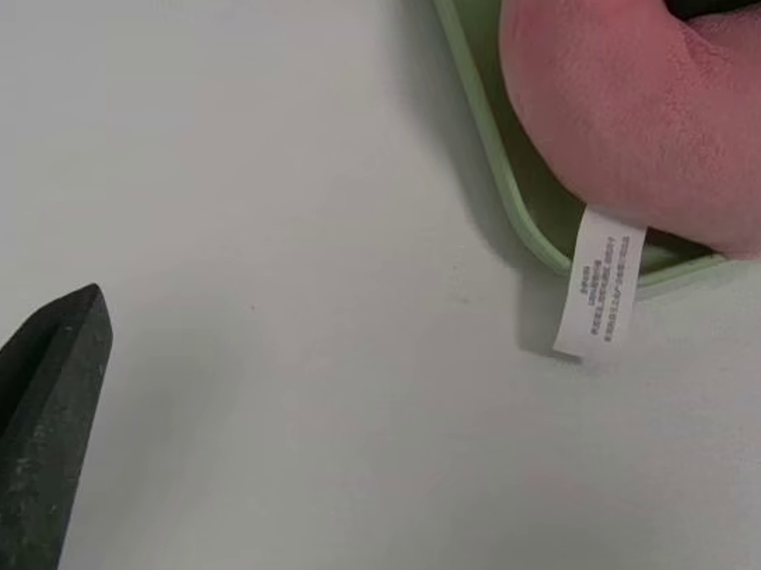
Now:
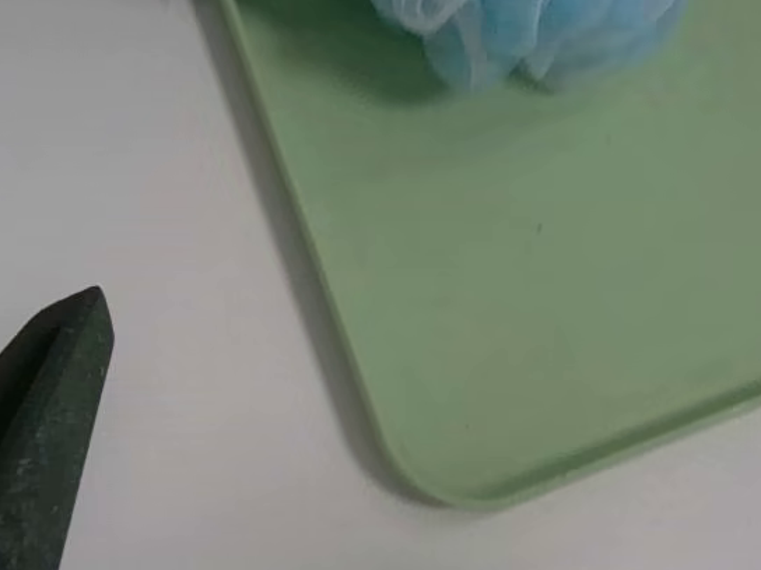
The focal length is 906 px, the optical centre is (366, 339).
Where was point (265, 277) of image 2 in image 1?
[369, 40]
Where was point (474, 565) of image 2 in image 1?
[592, 361]
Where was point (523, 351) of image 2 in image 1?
hidden
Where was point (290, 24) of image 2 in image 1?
out of view
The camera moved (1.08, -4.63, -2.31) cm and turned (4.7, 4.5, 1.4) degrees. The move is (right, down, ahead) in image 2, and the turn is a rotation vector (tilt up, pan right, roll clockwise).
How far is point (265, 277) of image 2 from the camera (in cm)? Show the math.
In image 1: (369, 40)
Lens distortion: small
Corrected for the turn = (369, 40) rotated by (-4.7, -4.5, -1.4) degrees = (292, 121)
Shift in y = 121 - 277 = -156 px
Pixels from centre = 121 - 339 = -218 px
Depth = (focal length · move down - pixels from centre · move ahead) / shift = (906 · (-4.63) - (-218) · (-2.31)) / (-156) = (-4194.78 - 503.58) / (-156) = -4698.36 / (-156) = 30.1 cm
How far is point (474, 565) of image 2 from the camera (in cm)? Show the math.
In image 1: (592, 361)
Lens distortion: small
Corrected for the turn = (592, 361) rotated by (-4.7, -4.5, -1.4) degrees = (520, 430)
Shift in y = 430 - 565 = -135 px
Pixels from centre = 430 - 339 = 91 px
Depth = (focal length · move down - pixels from centre · move ahead) / shift = (906 · (-4.63) - 91 · (-2.31)) / (-135) = (-4194.78 - (-210.21)) / (-135) = -3984.57 / (-135) = 29.5 cm
